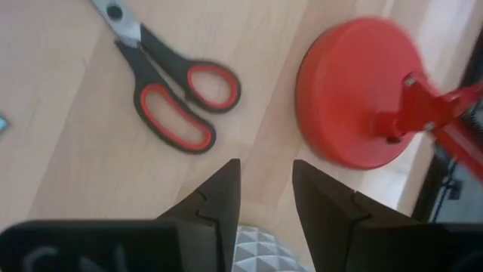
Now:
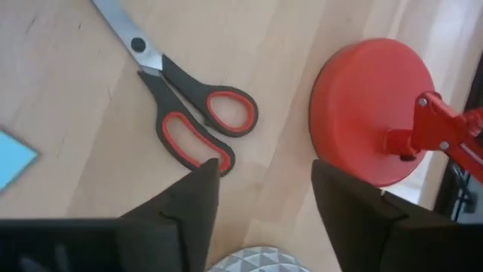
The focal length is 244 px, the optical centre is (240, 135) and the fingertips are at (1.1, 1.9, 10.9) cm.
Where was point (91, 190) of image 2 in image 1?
[65, 162]
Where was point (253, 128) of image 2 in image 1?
[235, 104]
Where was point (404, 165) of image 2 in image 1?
[390, 147]
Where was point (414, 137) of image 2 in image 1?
[400, 119]
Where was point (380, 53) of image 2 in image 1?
[370, 31]
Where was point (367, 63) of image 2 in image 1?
[355, 41]
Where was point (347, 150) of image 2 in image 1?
[333, 133]
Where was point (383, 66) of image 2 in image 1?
[372, 45]
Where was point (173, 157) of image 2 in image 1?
[153, 133]
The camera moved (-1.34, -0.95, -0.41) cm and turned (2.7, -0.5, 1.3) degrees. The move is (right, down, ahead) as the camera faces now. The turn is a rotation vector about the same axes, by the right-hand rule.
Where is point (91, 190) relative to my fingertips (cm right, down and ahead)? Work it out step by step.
Same point in image 1: (65, 162)
Lens distortion: small
Corrected for the turn = (65, 162) rotated by (-2.7, 0.5, -1.3) degrees = (68, 177)
Parallax in x = 68 - 91 = -23 px
Pixels from centre = 68 - 240 = -172 px
Depth = (focal length · move right - pixels from centre · move ahead) / parallax = (244 · (-1.34) - (-172) · (-0.41)) / (-23) = (-326.96 - 70.52) / (-23) = -397.48 / (-23) = 17.3 cm
Right of the camera = (x - centre x) · depth / focal length = (91 - 240) · 17.3 / 244 = -10.6 cm
Down from the camera = (y - centre y) · depth / focal length = (190 - 135) · 17.3 / 244 = 3.9 cm
From the fingertips = (right, down, depth) - fingertips = (-10.6, 3.9, 17.3) - (1.1, 1.9, 10.9) = (-11.7, 2.0, 6.4) cm
Is that point where the fingertips would close? no
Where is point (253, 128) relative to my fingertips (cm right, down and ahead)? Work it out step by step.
Same point in image 1: (235, 104)
Lens distortion: small
Corrected for the turn = (235, 104) rotated by (-2.7, 0.5, -1.3) degrees = (237, 116)
Parallax in x = 237 - 253 = -16 px
Pixels from centre = 237 - 240 = -3 px
Depth = (focal length · move right - pixels from centre · move ahead) / parallax = (244 · (-1.34) - (-3) · (-0.41)) / (-16) = (-326.96 - 1.23) / (-16) = -328.19 / (-16) = 20.5 cm
Right of the camera = (x - centre x) · depth / focal length = (253 - 240) · 20.5 / 244 = 1.1 cm
Down from the camera = (y - centre y) · depth / focal length = (128 - 135) · 20.5 / 244 = -0.6 cm
From the fingertips = (right, down, depth) - fingertips = (1.1, -0.6, 20.5) - (1.1, 1.9, 10.9) = (0.0, -2.5, 9.6) cm
Is that point where the fingertips would close? no
